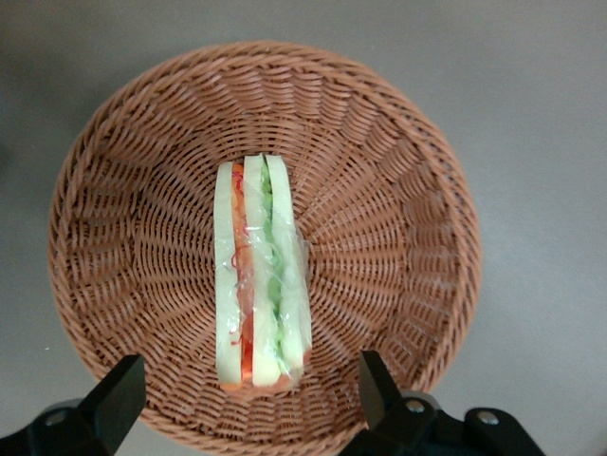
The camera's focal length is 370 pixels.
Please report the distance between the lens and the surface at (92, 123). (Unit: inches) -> 9.2
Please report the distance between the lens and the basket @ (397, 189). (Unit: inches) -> 10.9
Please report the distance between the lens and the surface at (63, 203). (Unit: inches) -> 9.6
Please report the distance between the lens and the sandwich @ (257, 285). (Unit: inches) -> 8.8
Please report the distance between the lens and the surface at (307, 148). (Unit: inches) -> 11.0
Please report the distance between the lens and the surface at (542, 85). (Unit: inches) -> 10.9
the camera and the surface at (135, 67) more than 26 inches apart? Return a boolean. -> false
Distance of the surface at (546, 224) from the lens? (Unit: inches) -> 11.6
